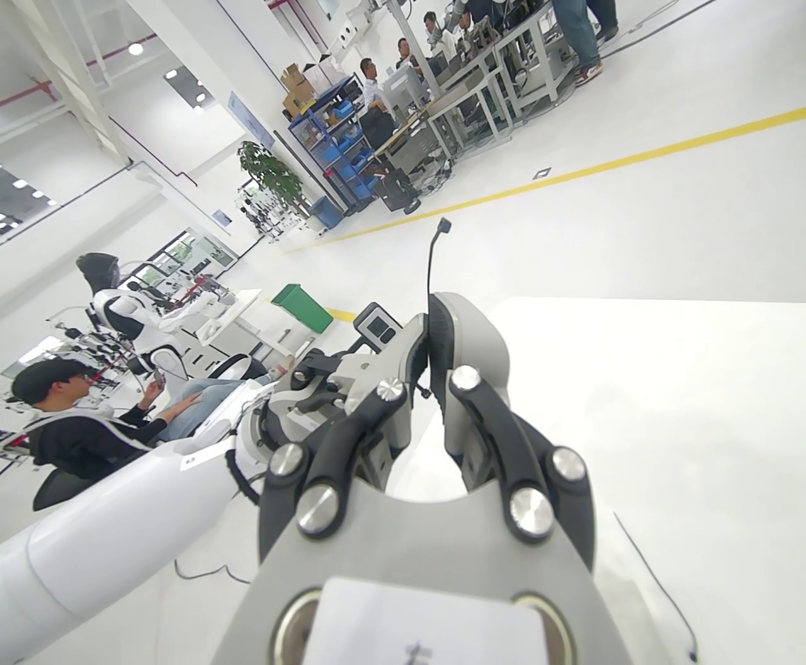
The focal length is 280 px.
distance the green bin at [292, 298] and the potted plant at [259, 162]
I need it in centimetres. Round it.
About 356 cm apart.
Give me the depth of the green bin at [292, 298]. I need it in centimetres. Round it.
Looks like 235 cm.
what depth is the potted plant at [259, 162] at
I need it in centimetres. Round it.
455 cm.
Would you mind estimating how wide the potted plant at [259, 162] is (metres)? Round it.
Somewhere near 0.56 m.
